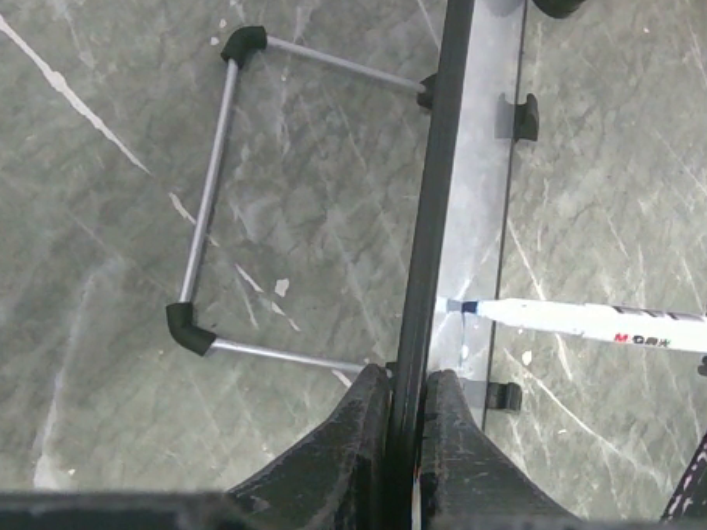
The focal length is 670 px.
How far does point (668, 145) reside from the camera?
0.446 meters

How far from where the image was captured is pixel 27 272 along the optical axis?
0.281 metres

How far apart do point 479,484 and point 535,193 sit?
32.8 centimetres

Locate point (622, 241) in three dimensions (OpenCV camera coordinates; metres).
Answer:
(0.171, -0.015, 0.409)

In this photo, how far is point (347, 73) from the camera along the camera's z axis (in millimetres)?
357

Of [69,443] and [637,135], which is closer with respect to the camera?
[69,443]

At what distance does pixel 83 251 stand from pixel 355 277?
12.0cm

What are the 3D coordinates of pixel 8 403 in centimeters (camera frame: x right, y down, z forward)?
(-12.9, 5.3, 26.8)

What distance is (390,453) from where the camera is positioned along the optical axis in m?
0.097

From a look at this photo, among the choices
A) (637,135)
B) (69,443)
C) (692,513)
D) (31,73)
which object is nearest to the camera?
(69,443)

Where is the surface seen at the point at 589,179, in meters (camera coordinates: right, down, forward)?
(0.149, -0.054, 0.410)

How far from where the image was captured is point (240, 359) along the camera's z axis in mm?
304

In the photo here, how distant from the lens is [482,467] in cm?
9.0

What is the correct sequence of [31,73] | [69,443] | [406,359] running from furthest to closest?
[31,73] > [69,443] > [406,359]

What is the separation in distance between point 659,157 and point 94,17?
0.346 m

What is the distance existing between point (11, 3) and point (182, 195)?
0.102 metres

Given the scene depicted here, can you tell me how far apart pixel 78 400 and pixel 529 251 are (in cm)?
24.1

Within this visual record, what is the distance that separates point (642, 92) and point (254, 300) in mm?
309

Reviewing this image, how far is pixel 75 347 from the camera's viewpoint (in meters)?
0.281

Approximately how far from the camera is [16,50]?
11.76 inches

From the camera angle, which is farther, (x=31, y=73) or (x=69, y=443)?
(x=31, y=73)

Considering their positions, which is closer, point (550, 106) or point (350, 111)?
point (350, 111)

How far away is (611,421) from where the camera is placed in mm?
376
